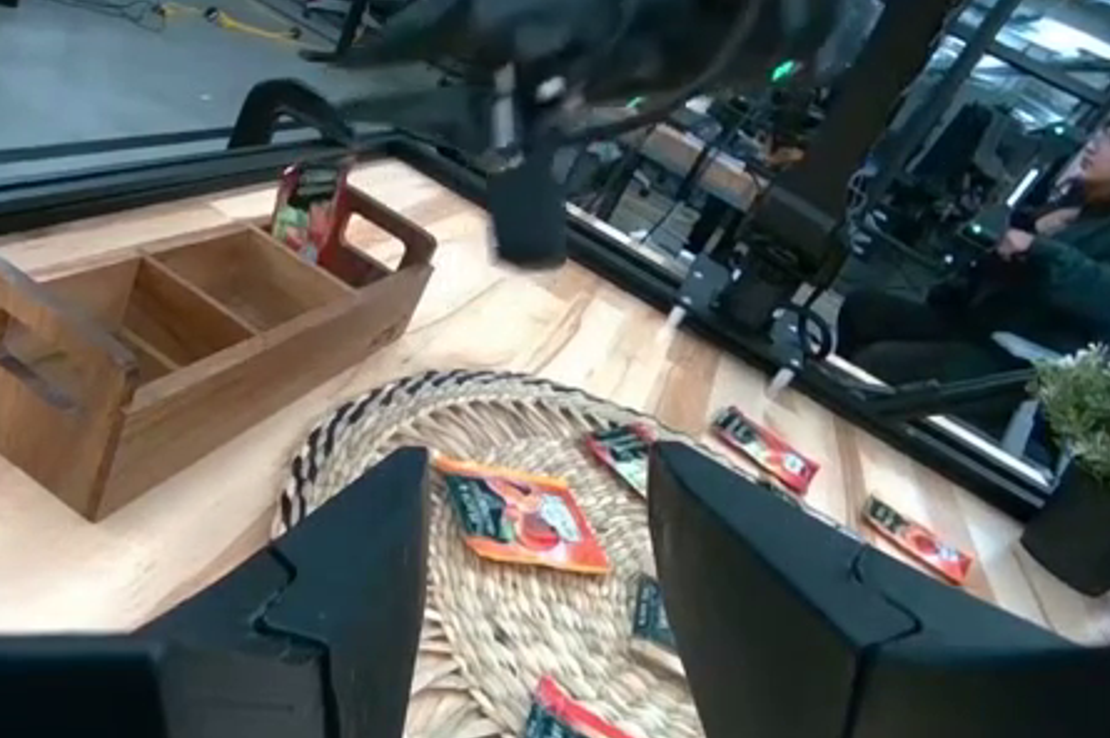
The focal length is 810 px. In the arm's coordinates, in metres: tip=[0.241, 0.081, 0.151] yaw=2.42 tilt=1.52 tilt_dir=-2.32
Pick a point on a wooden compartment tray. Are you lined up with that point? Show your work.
Wooden compartment tray: at (120, 362)
Going straight down, the gripper lands: below the picture
Error right in the picture ≈ -0.091 m
Error up in the picture ≈ 0.138 m
Picture right, in the arm's axes = (cos(yaw), sin(yaw)) = (cos(2.42), sin(2.42)) = (-0.751, 0.661)
Picture up, in the arm's axes = (-sin(yaw), cos(yaw)) = (-0.661, -0.751)
Move = error right × picture right + error up × picture up = -0.091 × (-0.751, 0.661) + 0.138 × (-0.661, -0.751) = (-0.023, -0.164) m
New position = tip + move = (0.241, 0.081) + (-0.023, -0.164) = (0.218, -0.083) m
Distance to move = √((-0.023)² + (-0.164)²) = 0.166 m
Lined up (within 0.02 m)? 0.166 ≥ 0.02, so no
